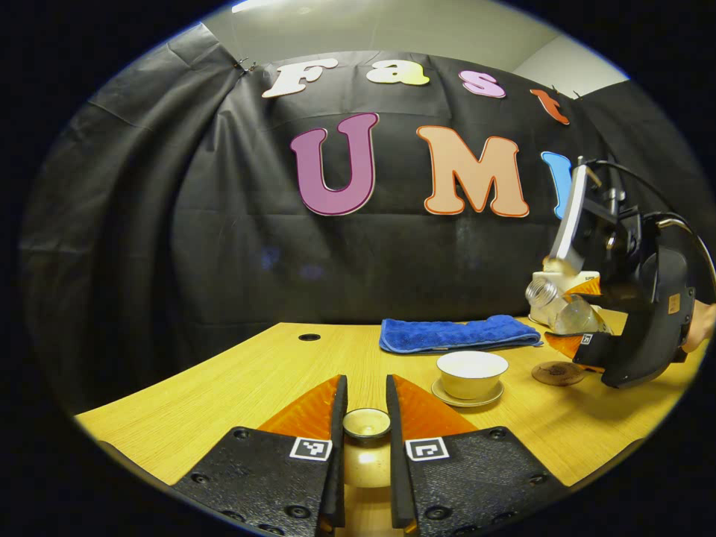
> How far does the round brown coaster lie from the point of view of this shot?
~22.6 cm
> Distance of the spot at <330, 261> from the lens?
~64.8 cm
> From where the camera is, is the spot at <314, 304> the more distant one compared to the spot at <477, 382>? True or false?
True
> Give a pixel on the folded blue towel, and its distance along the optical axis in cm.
<458, 333>, 41.0 cm
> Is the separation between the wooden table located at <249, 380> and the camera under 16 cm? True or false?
False
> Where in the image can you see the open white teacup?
<472, 373>
